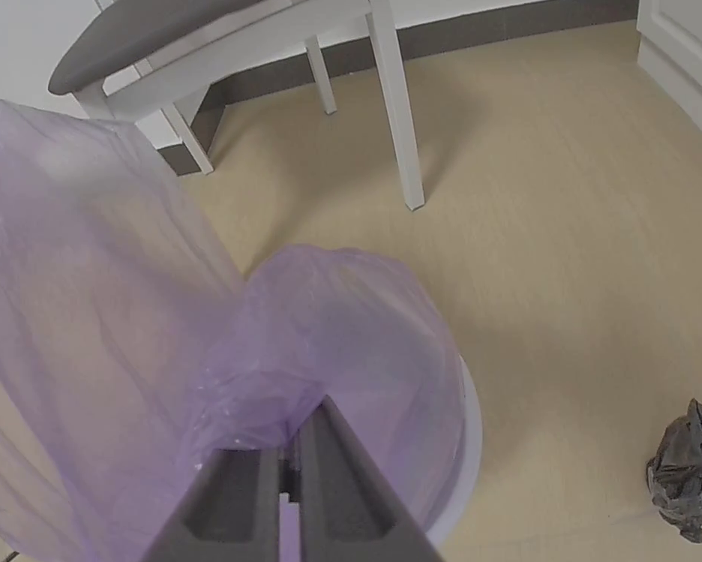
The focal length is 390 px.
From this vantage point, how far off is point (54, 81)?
27.9 cm
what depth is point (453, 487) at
23.1 cm
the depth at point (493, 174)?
65.5 cm
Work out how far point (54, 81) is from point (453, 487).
47.8 cm
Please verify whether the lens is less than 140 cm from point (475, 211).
Yes
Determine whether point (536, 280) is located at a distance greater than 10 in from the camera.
Yes
